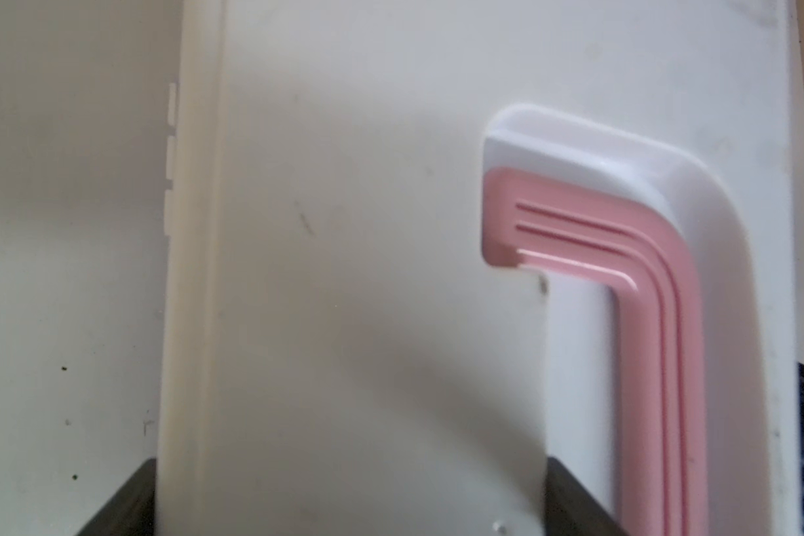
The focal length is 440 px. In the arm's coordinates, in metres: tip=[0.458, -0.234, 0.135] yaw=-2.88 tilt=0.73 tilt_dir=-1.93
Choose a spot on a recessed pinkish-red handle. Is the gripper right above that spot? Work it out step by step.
Recessed pinkish-red handle: at (563, 228)
Going straight down, the gripper lands at: (225, 384)
Gap right in the picture: about 0.039 m
Gap up in the picture: about 0.052 m
Picture right, in the arm's axes = (cos(yaw), sin(yaw)) = (cos(-2.88), sin(-2.88)) = (-0.966, -0.259)
Picture up, in the arm's axes = (-sin(yaw), cos(yaw)) = (0.259, -0.966)
Move = gap right * picture right + gap up * picture up = 0.039 * (-0.966, -0.259) + 0.052 * (0.259, -0.966) = (-0.024, -0.060) m
New position = tip + move = (0.458, -0.234) + (-0.024, -0.060) = (0.434, -0.294) m
Distance to move = sqrt((-0.024)^2 + (-0.060)^2) = 0.065 m
Lined up (within 0.02 m)? 0.065 >= 0.02, so no
